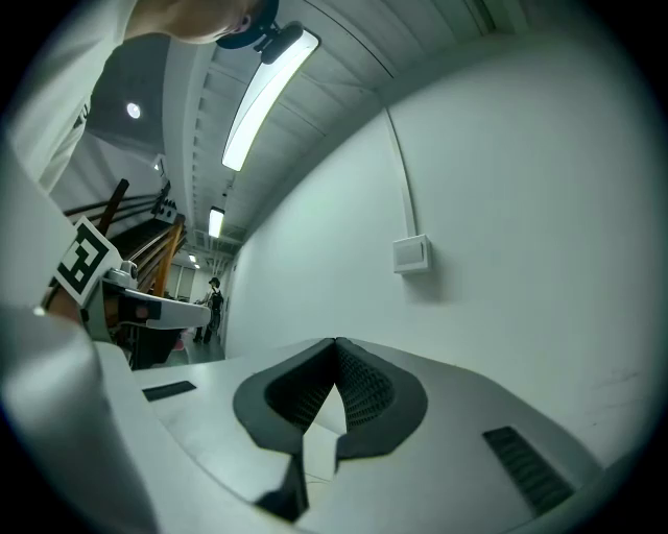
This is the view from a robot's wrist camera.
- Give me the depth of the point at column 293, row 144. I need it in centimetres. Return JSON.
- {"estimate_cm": 129.8}
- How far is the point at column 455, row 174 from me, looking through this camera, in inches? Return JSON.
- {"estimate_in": 13.3}
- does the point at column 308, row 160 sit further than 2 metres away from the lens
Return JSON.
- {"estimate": false}
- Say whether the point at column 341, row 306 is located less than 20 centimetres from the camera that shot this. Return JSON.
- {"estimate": false}
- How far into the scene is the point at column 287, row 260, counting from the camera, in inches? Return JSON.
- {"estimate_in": 39.1}
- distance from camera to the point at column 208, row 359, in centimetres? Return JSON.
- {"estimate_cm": 203.9}
